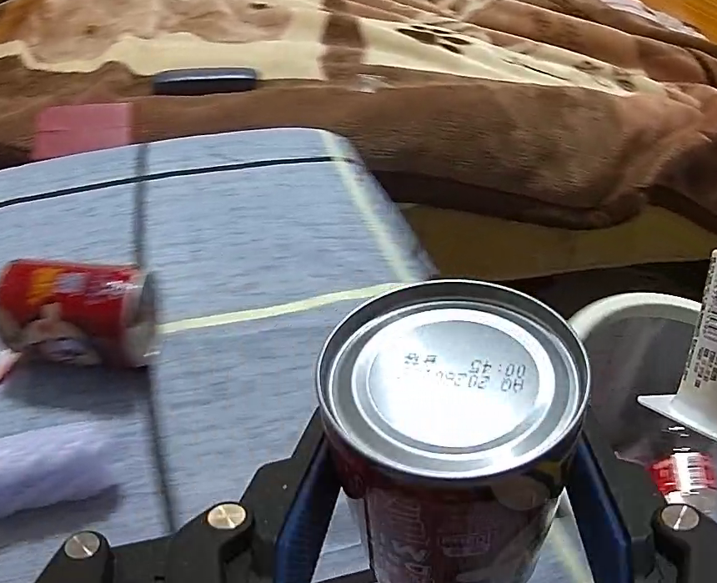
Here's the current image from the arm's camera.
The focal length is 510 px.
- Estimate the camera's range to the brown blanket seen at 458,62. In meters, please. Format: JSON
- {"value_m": 0.765}
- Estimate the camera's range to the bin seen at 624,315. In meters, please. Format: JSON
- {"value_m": 0.310}
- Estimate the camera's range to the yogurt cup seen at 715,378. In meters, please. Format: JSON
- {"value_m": 0.128}
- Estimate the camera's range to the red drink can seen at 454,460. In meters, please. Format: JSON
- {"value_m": 0.080}
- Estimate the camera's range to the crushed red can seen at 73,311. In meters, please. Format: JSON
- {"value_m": 0.213}
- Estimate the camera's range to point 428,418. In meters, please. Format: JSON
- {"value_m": 0.087}
